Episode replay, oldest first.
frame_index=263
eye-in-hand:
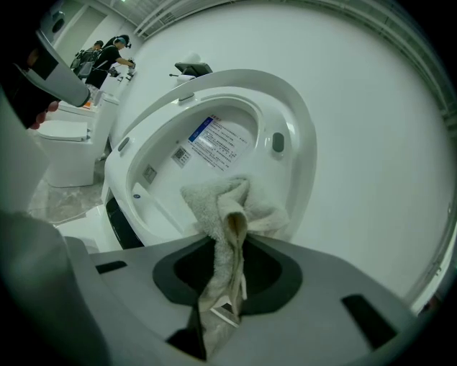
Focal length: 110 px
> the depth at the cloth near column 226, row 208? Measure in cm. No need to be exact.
From the lens, the cloth near column 226, row 208 is about 9 centimeters away.
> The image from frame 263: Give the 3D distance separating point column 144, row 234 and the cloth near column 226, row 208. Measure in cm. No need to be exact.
Measured point to point, point column 144, row 234 and the cloth near column 226, row 208 are 24 centimeters apart.
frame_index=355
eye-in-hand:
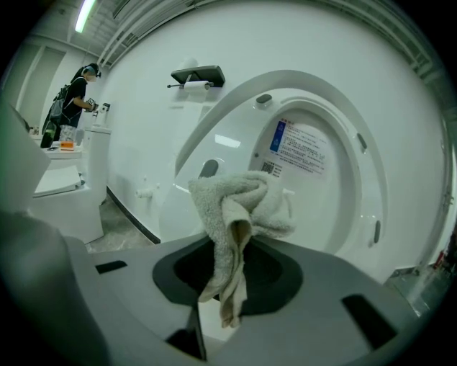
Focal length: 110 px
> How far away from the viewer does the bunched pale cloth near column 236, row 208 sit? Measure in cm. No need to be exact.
The depth of the bunched pale cloth near column 236, row 208 is 9 centimeters.
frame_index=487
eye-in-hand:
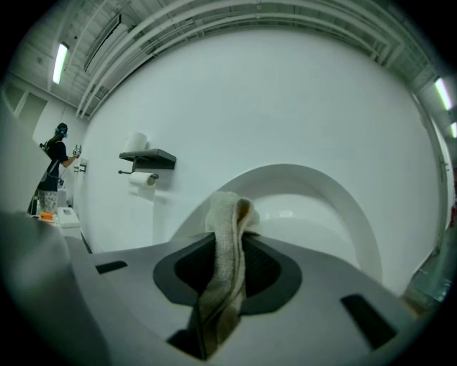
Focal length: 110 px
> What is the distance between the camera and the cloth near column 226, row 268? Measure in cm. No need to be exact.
The cloth near column 226, row 268 has a depth from the camera of 8 centimeters.
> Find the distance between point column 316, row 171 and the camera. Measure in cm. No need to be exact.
Along the camera's viewing axis, point column 316, row 171 is 14 centimeters out.
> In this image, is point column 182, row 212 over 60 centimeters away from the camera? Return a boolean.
false
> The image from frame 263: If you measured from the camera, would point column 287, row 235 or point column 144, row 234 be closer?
In the comparison between point column 287, row 235 and point column 144, row 234, the closer to the camera is point column 287, row 235.
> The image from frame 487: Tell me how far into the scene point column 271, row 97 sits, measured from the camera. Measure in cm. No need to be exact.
Point column 271, row 97 lies at roughly 33 centimeters from the camera.
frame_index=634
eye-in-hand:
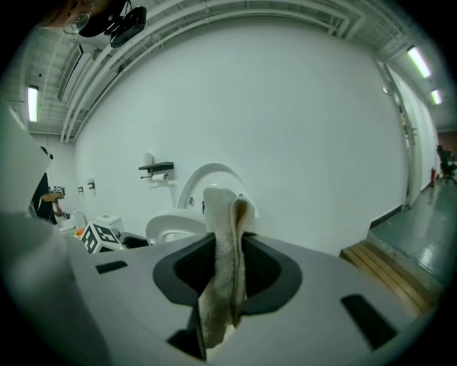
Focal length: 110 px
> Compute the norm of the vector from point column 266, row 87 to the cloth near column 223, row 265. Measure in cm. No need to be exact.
A string stretched from point column 266, row 87 to the cloth near column 223, row 265 would measure 91 centimeters.
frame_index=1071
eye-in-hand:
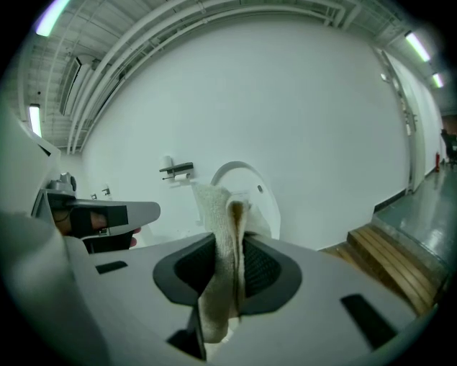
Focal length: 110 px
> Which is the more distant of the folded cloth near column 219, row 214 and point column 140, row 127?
Between point column 140, row 127 and the folded cloth near column 219, row 214, the one that lies farther from the camera is point column 140, row 127.
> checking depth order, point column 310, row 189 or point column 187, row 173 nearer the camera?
Comparing point column 310, row 189 and point column 187, row 173, the smaller distance from the camera belongs to point column 310, row 189.
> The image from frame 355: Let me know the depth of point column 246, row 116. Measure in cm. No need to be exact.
Point column 246, row 116 lies at roughly 17 centimeters from the camera.
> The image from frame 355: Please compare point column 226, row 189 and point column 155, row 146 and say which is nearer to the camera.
When point column 226, row 189 and point column 155, row 146 are compared by distance to the camera, the closer is point column 226, row 189.
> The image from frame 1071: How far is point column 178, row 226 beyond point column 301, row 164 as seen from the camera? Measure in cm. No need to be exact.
Point column 178, row 226 is more remote from the camera than point column 301, row 164 by 33 centimeters.
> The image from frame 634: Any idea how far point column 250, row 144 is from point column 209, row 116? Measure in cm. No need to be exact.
A straight line from point column 250, row 144 to point column 209, row 116 would be 34 centimeters long.
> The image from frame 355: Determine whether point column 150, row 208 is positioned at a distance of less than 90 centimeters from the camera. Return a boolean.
true
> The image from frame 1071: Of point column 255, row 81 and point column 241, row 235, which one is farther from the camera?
Out of point column 241, row 235 and point column 255, row 81, the one further from the camera is point column 255, row 81.
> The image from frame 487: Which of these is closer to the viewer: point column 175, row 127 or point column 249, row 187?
Point column 175, row 127 and point column 249, row 187 differ in depth, and the closer of them is point column 249, row 187.
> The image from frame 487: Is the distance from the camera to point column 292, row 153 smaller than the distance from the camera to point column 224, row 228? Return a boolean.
false
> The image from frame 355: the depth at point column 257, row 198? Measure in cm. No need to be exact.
Measured from the camera, point column 257, row 198 is 10 centimeters away.
